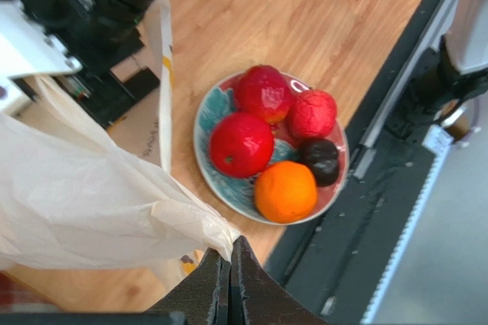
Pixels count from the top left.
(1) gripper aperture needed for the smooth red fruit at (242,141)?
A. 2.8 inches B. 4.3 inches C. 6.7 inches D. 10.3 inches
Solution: A
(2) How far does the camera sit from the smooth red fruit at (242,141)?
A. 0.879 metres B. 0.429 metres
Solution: B
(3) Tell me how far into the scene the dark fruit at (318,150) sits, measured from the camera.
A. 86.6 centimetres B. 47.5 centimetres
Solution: B
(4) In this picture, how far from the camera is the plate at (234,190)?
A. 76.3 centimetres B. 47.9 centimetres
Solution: B
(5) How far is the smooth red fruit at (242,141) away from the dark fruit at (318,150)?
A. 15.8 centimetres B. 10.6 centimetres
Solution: B
